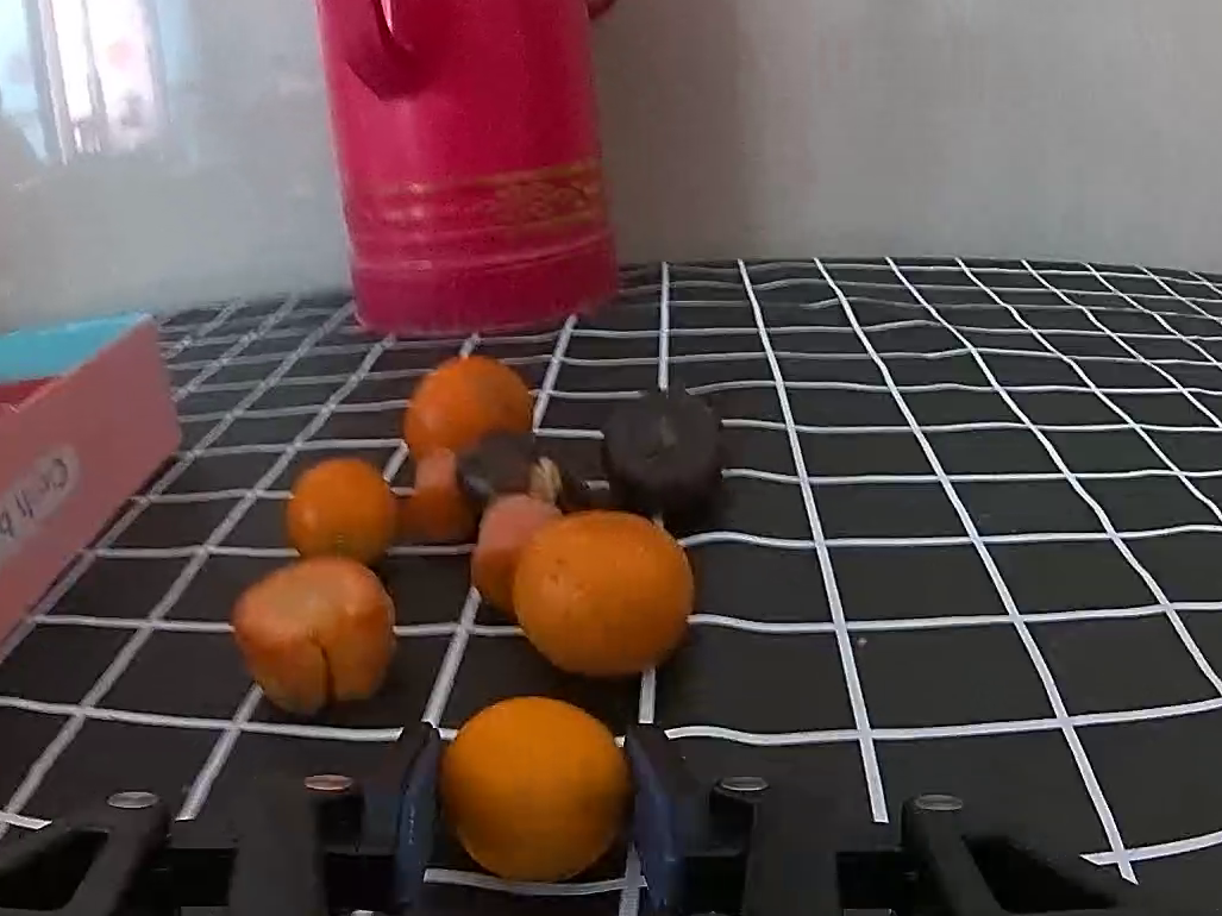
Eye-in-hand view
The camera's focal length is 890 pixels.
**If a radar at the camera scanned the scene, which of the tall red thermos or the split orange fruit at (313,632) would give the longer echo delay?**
the tall red thermos

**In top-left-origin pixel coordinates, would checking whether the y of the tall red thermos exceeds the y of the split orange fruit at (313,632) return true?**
no

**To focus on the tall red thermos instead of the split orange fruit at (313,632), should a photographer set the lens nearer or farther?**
farther

